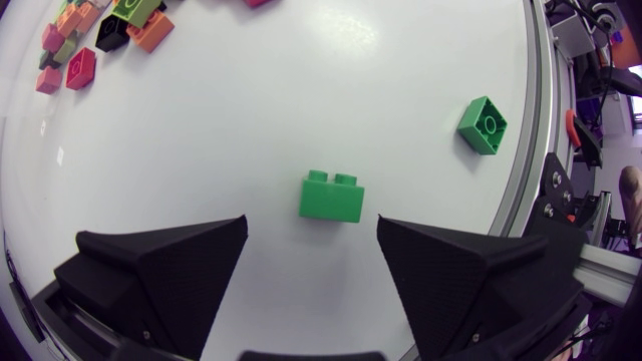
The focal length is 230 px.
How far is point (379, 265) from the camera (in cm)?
14.6
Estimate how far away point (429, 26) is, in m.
0.147
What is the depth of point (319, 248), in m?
0.144
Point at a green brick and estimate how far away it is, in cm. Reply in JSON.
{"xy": [331, 196], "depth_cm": 11.3}
